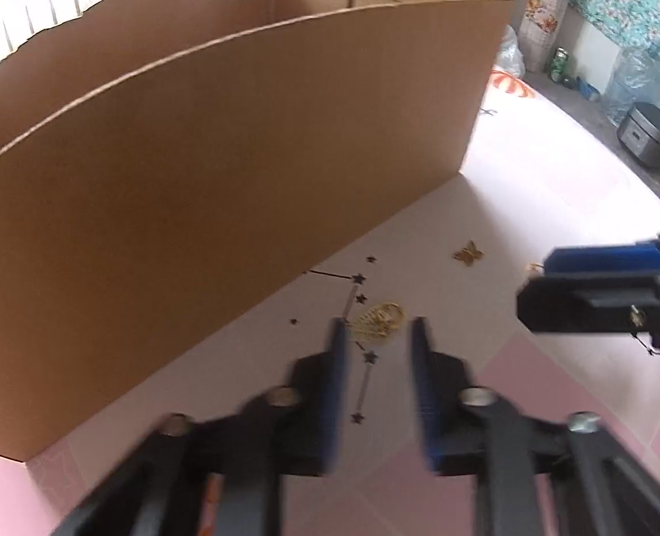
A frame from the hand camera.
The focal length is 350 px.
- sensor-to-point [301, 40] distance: 7.1 cm.
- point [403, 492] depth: 10.7 cm.
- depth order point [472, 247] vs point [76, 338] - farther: Point [472, 247].
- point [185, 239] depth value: 9.6 cm.
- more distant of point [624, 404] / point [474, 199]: Point [474, 199].
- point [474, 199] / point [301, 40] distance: 14.6 cm.
